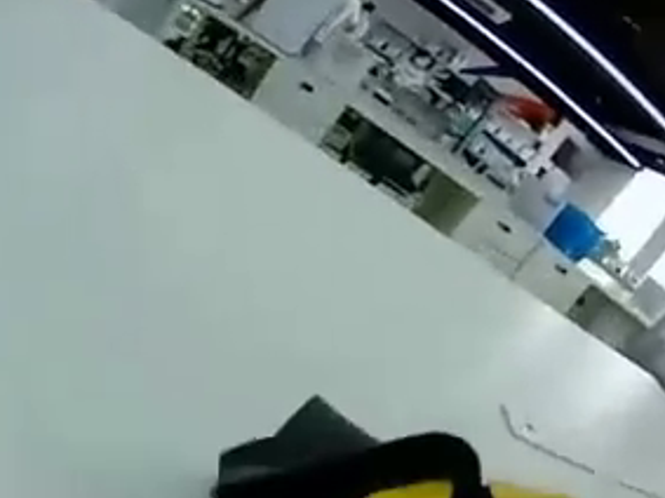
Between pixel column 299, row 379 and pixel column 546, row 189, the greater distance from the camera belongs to pixel column 546, row 189.
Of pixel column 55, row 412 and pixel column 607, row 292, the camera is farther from pixel column 607, row 292.
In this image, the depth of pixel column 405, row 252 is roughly 0.7 m.
